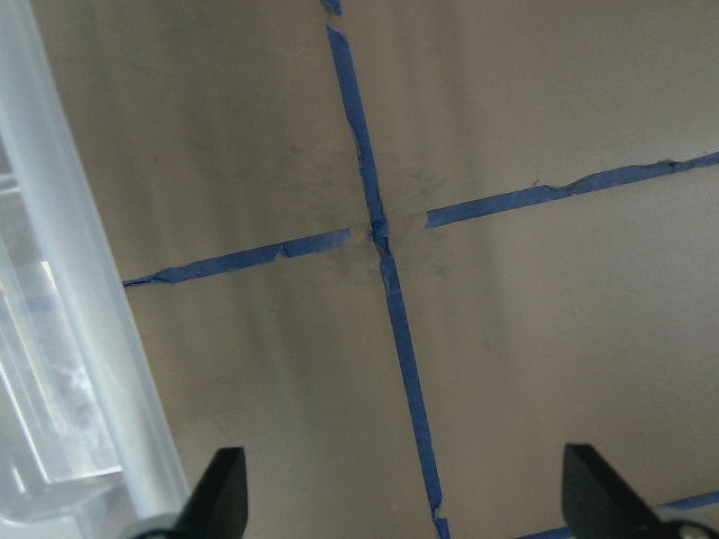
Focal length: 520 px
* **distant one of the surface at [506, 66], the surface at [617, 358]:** surface at [617, 358]
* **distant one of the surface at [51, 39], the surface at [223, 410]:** surface at [223, 410]
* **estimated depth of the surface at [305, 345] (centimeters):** 32
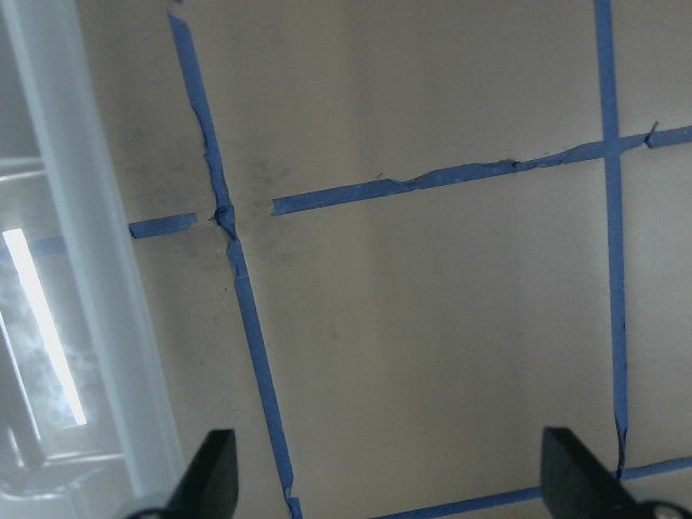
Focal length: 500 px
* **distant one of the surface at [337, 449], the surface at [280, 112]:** surface at [337, 449]
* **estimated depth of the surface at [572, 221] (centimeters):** 32
